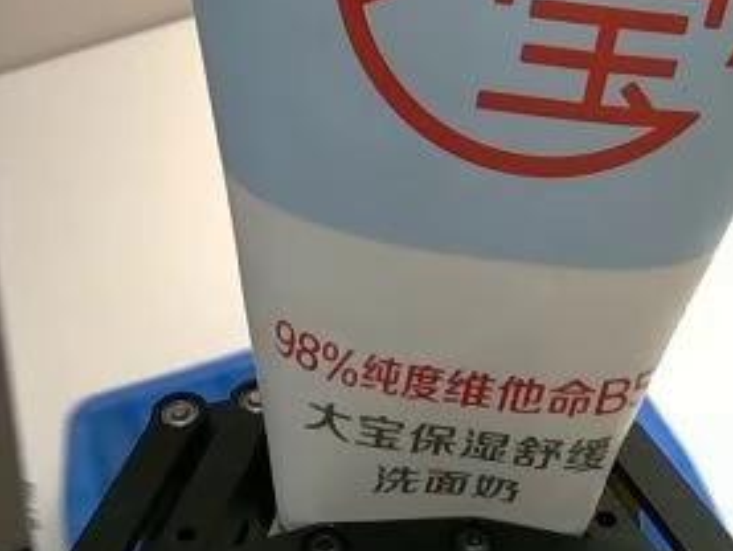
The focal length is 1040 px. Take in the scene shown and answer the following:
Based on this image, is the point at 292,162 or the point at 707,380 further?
the point at 707,380

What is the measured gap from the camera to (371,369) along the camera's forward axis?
0.111 m

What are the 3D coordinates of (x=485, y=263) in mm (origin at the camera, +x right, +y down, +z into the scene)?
(11, -1, 98)

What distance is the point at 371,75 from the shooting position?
8.6 centimetres

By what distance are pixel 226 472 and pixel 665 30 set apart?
85 mm

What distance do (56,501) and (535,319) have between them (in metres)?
0.492

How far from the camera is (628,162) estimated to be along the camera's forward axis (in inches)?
3.54

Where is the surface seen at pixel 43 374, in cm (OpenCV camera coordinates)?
(-19.1, 5.8, 61.5)

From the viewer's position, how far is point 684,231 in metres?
0.097

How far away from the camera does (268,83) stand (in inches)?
3.56

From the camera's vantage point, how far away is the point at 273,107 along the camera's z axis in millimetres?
92

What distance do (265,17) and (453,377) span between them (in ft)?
0.145

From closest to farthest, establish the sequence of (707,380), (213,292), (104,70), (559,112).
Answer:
(559,112), (707,380), (213,292), (104,70)

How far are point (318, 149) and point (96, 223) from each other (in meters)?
0.632

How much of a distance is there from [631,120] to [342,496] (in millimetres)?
61

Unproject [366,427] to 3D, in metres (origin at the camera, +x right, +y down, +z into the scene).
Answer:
(0.000, 0.017, 0.118)

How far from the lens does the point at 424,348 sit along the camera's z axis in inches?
4.25

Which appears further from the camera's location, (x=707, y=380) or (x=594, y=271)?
(x=707, y=380)

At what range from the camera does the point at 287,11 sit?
8.5 cm

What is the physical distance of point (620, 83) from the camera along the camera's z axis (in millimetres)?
84

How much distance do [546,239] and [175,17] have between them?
2.705 ft

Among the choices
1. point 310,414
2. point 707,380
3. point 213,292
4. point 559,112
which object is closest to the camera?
point 559,112

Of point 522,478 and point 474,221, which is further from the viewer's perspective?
point 522,478
